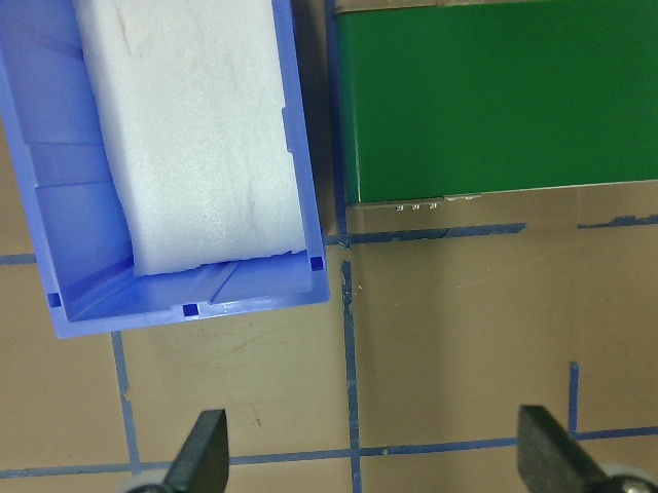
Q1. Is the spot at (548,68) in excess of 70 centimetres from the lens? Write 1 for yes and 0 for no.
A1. 0

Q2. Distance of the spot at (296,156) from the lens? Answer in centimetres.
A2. about 32.7 centimetres

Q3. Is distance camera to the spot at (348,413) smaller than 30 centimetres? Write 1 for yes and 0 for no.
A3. 0

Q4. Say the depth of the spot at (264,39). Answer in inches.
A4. about 16.2 inches

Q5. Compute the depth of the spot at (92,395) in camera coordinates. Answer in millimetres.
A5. about 505 millimetres

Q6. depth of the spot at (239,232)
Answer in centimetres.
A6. about 44.0 centimetres

